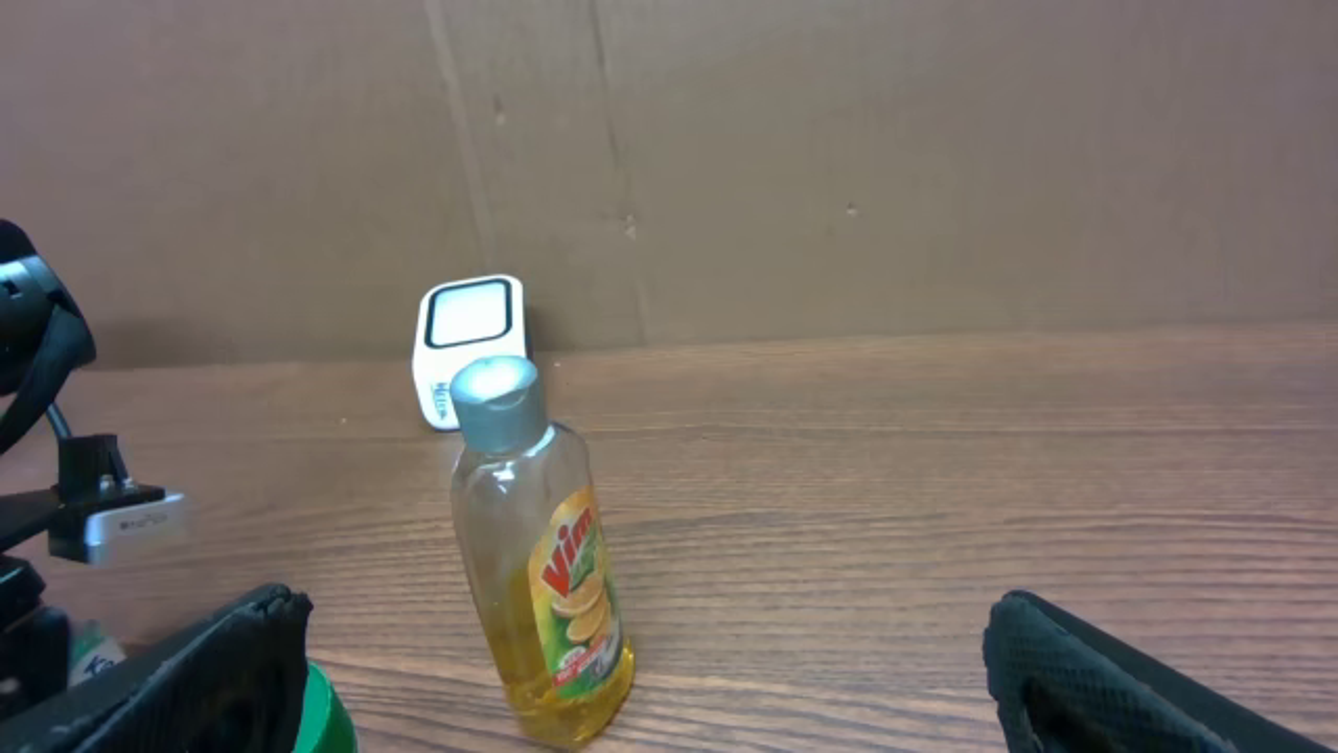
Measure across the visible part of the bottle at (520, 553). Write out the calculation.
Actual size ~ 5.1 cm
Endpoints: (465, 566), (600, 535)
Apparent size = sqrt((600 - 465)**2 + (566 - 535)**2) = 139 px
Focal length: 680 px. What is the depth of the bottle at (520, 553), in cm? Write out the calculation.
Depth = focal length * actual size / apparent size = 680 * 5.1 / 139 = 24.9 cm
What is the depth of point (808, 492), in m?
0.416
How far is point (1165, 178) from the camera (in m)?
0.507
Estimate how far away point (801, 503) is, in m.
0.408
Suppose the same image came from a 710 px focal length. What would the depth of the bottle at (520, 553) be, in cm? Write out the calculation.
Depth = focal length * actual size / apparent size = 710 * 5.1 / 139 = 26.1 cm
